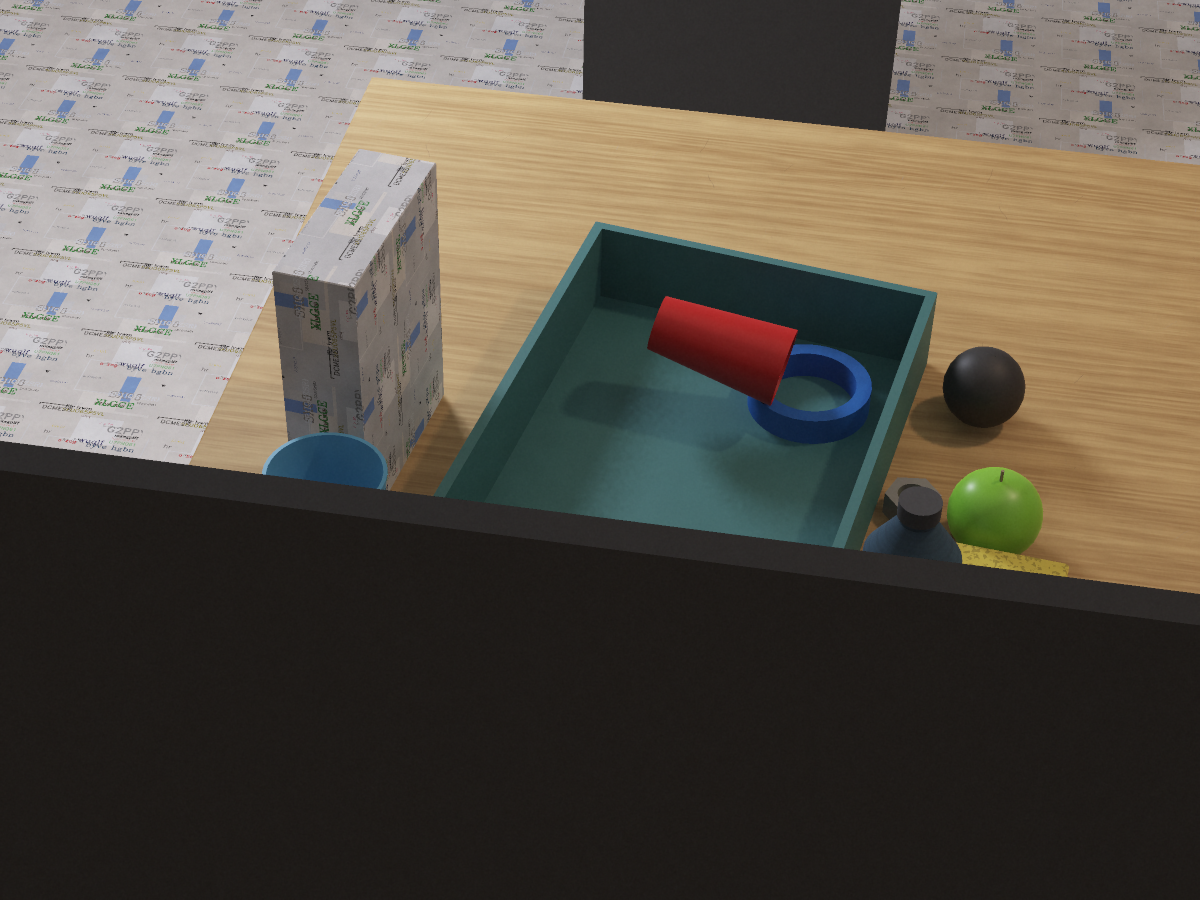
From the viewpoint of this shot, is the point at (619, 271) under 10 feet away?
yes

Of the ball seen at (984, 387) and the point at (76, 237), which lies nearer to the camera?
Closer: the ball seen at (984, 387)

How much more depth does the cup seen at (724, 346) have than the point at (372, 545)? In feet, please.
It's 2.4 feet farther away.

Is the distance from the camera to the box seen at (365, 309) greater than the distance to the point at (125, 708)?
yes

